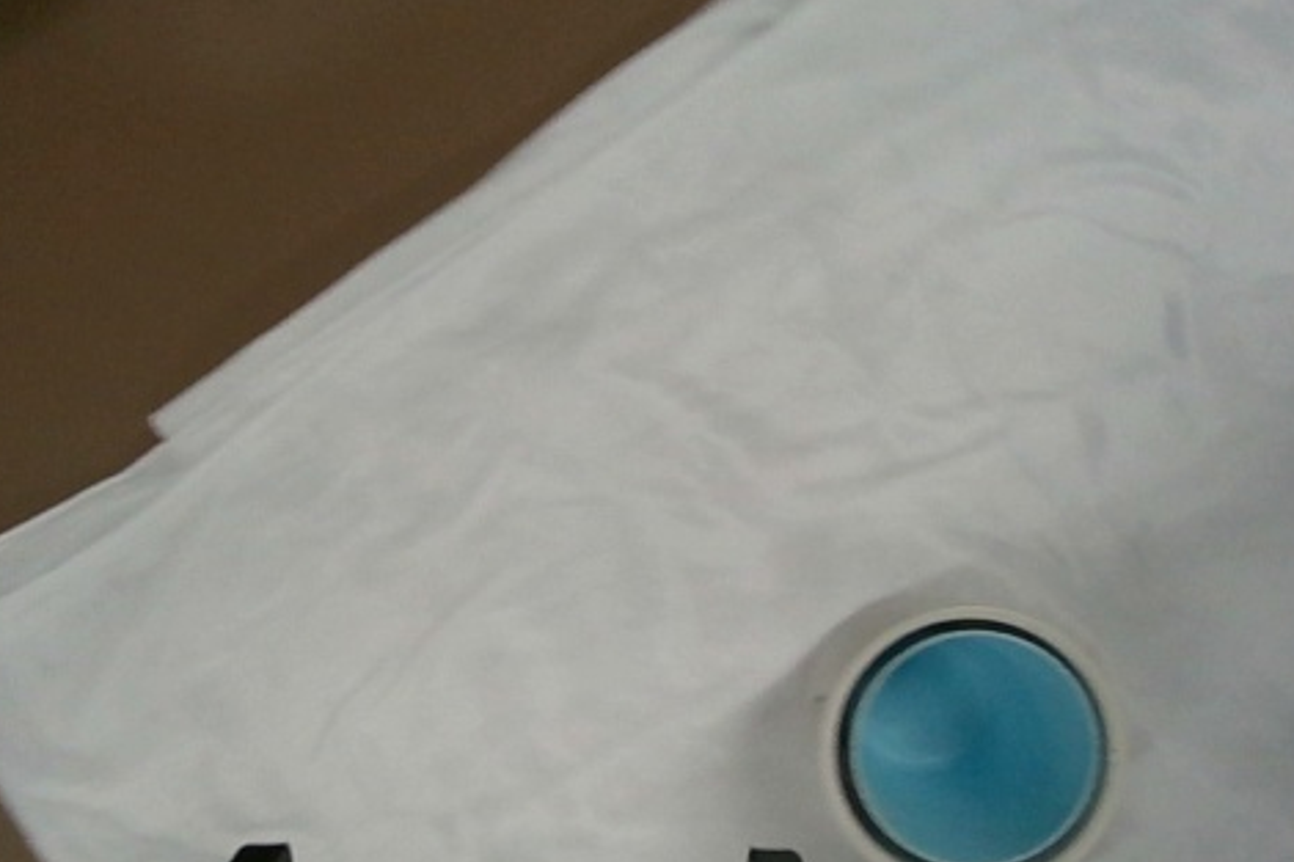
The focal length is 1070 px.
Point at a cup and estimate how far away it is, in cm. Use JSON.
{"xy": [951, 827], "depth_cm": 35.4}
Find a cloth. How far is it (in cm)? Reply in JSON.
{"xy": [1011, 246], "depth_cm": 42.2}
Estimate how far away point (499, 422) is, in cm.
43.3
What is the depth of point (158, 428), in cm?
44.6
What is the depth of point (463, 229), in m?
0.44
